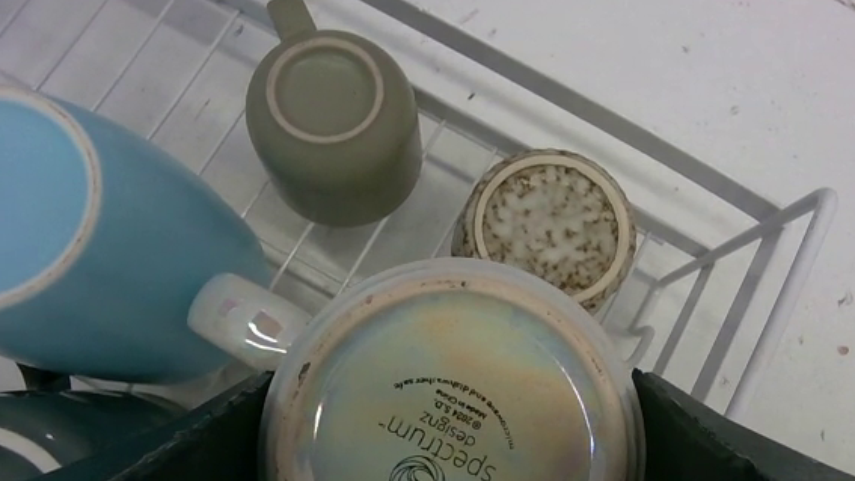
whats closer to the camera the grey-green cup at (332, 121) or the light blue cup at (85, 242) light blue cup
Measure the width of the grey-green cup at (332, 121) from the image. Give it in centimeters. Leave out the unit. 6.0
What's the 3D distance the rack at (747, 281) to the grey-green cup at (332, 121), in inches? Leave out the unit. 6.0
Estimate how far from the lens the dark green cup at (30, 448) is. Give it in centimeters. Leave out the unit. 14.5
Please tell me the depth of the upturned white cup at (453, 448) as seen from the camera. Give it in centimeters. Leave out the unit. 11.8
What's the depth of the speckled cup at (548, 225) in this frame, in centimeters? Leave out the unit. 21.8
